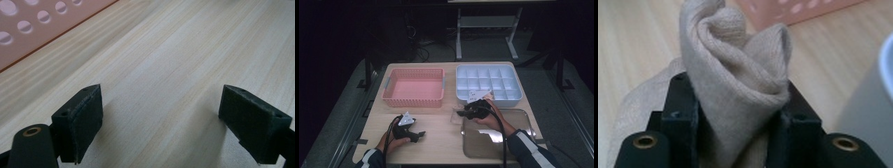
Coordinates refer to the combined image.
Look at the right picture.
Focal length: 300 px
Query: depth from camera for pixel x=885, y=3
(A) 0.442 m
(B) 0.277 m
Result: B
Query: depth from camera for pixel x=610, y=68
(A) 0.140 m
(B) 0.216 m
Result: B
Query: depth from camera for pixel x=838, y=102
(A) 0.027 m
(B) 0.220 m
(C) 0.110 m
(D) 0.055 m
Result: B
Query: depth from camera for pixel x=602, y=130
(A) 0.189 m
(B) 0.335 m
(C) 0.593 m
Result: A
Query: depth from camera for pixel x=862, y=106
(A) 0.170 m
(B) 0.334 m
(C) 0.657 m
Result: A
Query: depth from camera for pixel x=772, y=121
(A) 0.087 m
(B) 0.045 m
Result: A
